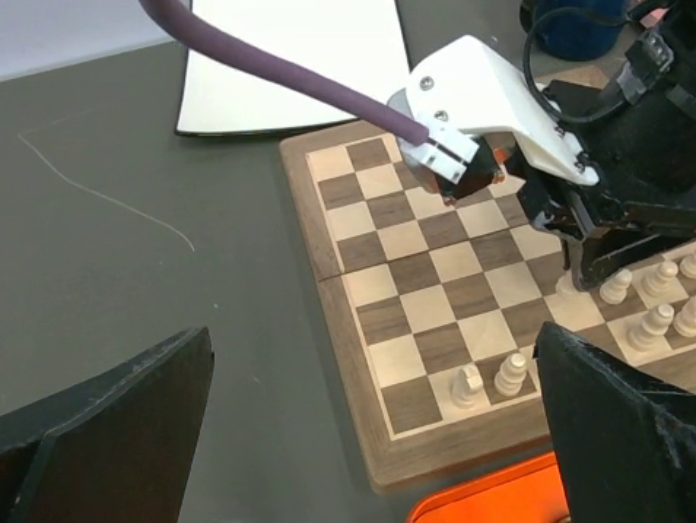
If I drew a straight line from the point at (186, 269) to the point at (44, 349), how long would it be (mm)? About 115 millimeters
I want to know how far the point at (619, 148) is from the camera. In mm, please. About 230 millimeters
Of the point at (660, 181) and the point at (455, 408), which one is farther from the camera? The point at (455, 408)
depth check: the point at (464, 168) vs the point at (44, 349), which is farther The point at (44, 349)
